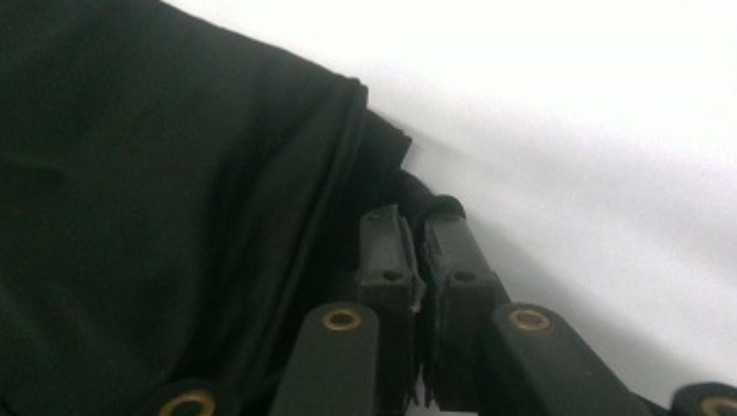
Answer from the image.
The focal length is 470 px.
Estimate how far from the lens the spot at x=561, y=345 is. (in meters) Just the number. 0.063
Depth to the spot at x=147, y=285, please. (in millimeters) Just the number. 122
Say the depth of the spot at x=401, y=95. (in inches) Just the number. 5.7
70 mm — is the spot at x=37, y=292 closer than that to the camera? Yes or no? no
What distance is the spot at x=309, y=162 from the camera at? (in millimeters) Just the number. 127
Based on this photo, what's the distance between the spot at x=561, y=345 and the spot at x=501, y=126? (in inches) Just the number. 3.4
